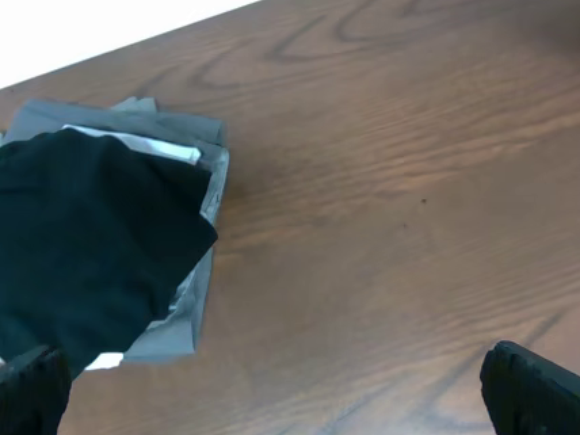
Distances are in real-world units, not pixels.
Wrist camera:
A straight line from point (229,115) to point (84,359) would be 13.4 inches long.
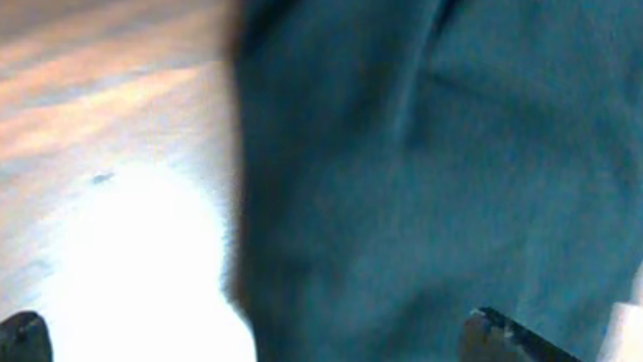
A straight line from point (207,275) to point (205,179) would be 1.6 inches long.
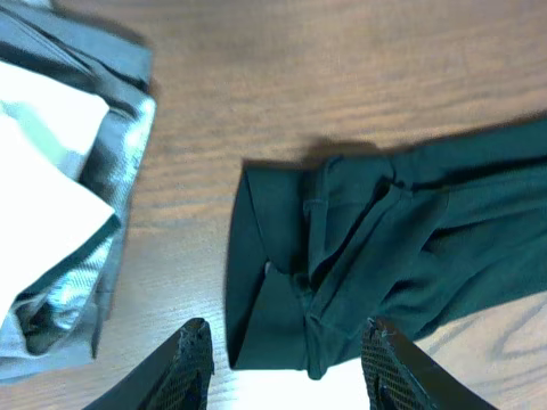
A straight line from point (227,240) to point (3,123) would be 7.8 inches long.
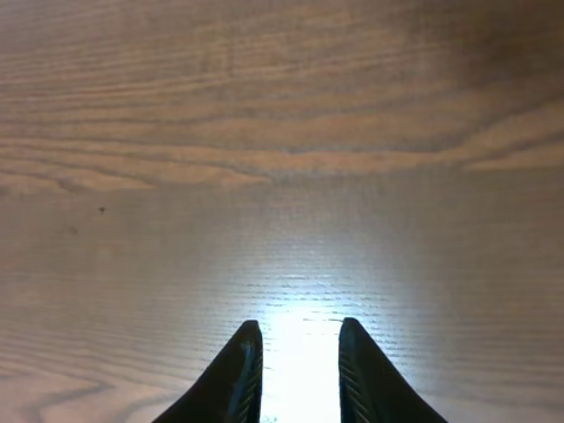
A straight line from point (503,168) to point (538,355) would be 5.1 inches long.
